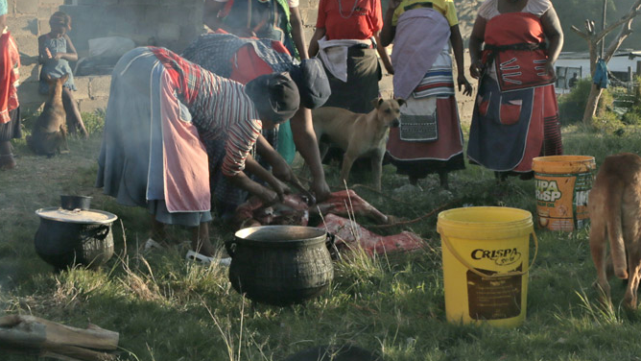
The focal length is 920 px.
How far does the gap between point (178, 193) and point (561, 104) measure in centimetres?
1356

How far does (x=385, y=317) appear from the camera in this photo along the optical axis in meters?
4.61

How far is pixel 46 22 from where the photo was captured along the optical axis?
11672mm

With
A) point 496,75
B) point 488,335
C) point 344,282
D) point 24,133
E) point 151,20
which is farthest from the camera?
point 151,20

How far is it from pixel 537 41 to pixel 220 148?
9.75ft

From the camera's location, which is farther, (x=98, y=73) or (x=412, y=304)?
(x=98, y=73)

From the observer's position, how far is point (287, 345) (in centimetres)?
429

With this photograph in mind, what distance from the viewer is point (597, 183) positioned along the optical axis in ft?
15.4

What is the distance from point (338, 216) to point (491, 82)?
222cm

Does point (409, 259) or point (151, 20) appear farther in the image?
point (151, 20)

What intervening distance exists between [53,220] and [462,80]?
420cm

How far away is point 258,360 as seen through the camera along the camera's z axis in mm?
3987

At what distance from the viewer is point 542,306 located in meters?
4.83

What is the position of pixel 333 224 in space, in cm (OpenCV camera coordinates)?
(7, 27, 578)

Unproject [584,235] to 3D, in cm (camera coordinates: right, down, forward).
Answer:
(172, 36, 622)

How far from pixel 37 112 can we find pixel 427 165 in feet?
19.9

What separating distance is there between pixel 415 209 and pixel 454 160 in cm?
109

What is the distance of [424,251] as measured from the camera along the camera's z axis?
5841mm

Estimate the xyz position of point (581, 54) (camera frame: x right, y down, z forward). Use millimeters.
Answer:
(15492, -7606, 56485)

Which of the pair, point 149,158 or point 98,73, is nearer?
point 149,158

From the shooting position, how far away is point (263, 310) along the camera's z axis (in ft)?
15.3

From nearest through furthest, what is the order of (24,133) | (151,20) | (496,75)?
(496,75) → (24,133) → (151,20)

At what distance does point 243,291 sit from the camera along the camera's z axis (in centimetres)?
462
